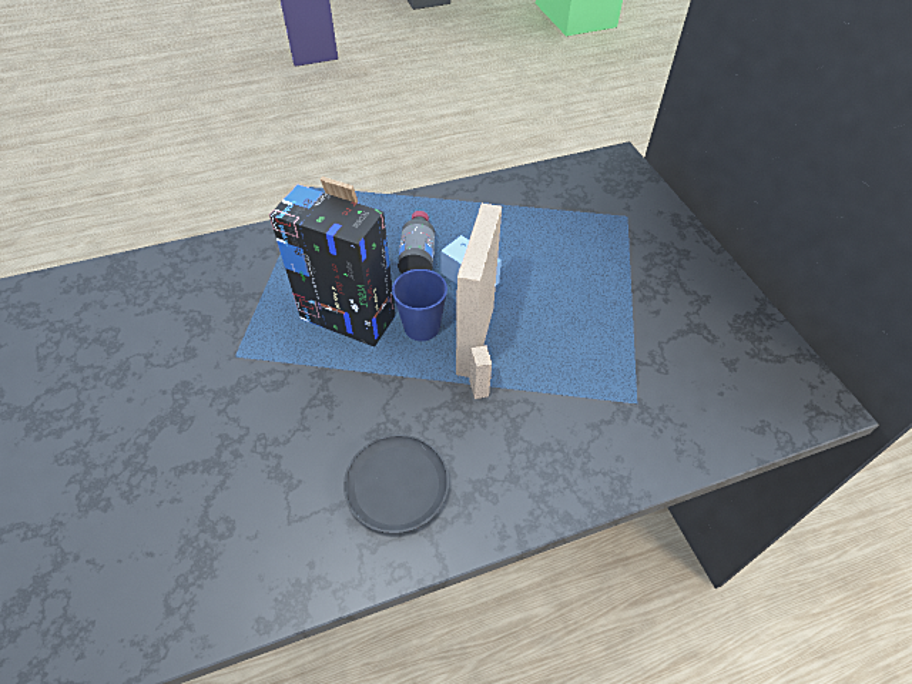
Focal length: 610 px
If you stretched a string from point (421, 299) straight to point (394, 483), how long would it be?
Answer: 0.30m
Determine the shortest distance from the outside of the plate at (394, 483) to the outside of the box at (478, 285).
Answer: 0.12m
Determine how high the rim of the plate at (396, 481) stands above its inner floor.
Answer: 0.01m
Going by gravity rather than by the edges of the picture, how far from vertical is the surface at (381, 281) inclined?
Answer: 0°
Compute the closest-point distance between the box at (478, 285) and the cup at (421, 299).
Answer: 0.03m
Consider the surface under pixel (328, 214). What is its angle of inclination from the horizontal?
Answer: 0°
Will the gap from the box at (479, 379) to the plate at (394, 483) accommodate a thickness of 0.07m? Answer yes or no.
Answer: Yes
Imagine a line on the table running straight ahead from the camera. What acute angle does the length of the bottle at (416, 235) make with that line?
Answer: 1°
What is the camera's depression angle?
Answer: 53°
